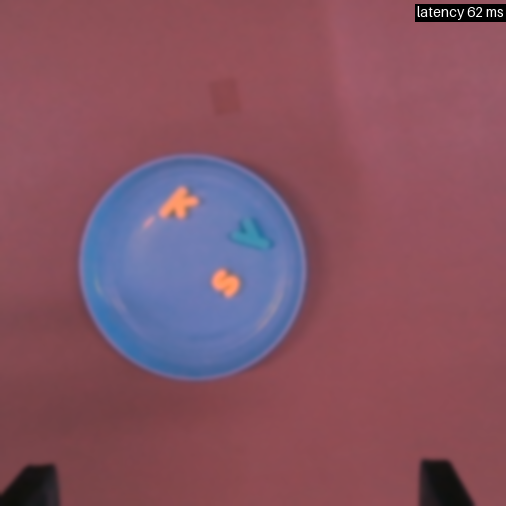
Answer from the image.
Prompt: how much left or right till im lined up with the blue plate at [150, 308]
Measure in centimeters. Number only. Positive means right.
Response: -10.8

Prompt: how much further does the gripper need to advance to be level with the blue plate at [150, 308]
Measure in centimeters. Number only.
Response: 38.7

